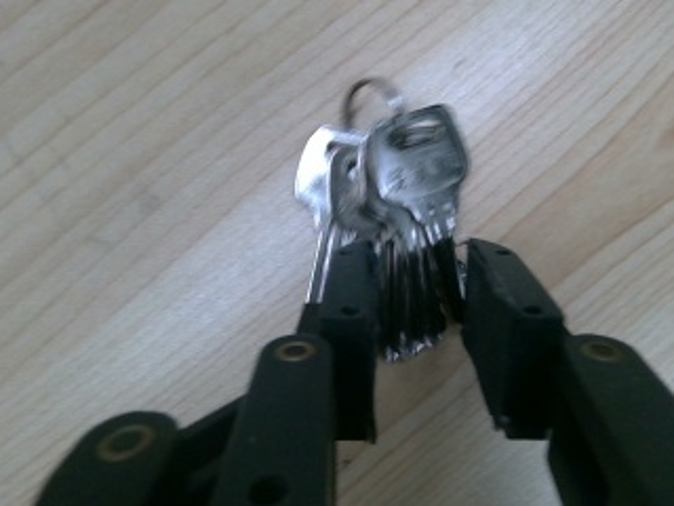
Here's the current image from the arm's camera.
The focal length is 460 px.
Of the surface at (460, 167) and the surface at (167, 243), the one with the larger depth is the surface at (167, 243).
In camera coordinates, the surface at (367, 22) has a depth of 11.7cm.
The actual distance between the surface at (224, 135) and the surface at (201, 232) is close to 2.5cm.
